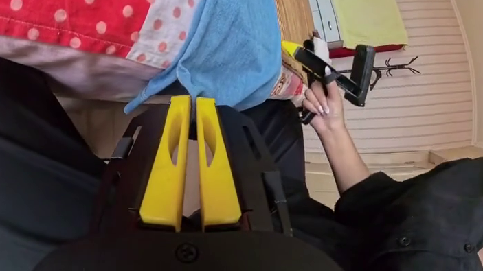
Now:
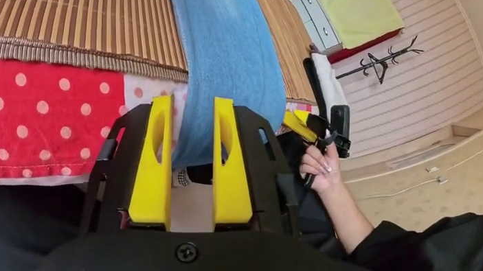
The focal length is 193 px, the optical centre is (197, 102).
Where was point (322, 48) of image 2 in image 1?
[323, 38]
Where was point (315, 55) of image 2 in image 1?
[316, 40]
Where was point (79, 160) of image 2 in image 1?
[92, 33]
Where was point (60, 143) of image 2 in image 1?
[79, 7]
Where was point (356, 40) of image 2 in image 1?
[358, 41]
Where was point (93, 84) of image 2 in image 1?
out of view
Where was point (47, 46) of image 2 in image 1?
out of view
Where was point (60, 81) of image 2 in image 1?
out of view
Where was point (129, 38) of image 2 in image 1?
out of view
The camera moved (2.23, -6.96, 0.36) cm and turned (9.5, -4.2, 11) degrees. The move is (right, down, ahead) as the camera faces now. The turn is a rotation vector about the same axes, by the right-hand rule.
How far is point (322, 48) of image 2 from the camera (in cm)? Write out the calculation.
Match in image 1: (323, 38)
Lens distortion: too large to triangulate
Depth by eye ≈ 216.2 cm
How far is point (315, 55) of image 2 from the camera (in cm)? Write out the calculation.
Match in image 1: (316, 40)
Lens distortion: too large to triangulate
Depth by eye ≈ 95.4 cm
